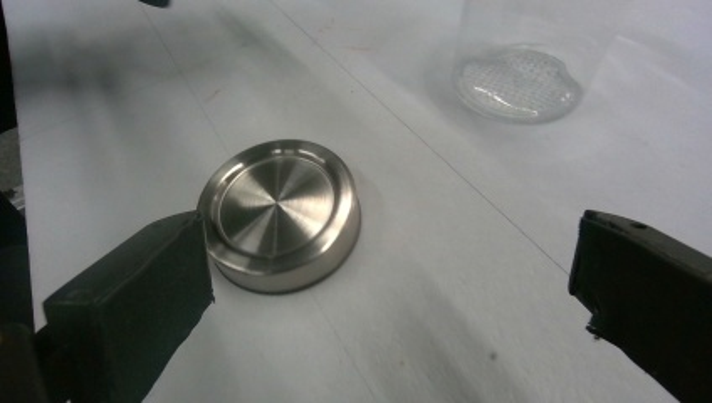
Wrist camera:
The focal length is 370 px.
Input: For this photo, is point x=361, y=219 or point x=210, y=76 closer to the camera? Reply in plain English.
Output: Measured from the camera, the closer of point x=361, y=219 and point x=210, y=76 is point x=361, y=219.
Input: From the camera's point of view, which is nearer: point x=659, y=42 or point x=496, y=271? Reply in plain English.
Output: When point x=659, y=42 and point x=496, y=271 are compared by distance to the camera, the closer is point x=496, y=271.
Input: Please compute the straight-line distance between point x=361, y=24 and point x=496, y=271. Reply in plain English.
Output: Straight-line distance, point x=361, y=24 to point x=496, y=271: 20.5 centimeters.
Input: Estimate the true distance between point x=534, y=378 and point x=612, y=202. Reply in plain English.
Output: A string stretched from point x=534, y=378 to point x=612, y=202 would measure 9.1 centimeters.
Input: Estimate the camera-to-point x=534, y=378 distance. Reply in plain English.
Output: The estimated depth of point x=534, y=378 from the camera is 13.0 centimeters.
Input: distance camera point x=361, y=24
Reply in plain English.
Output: The distance from the camera to point x=361, y=24 is 26.9 centimeters.
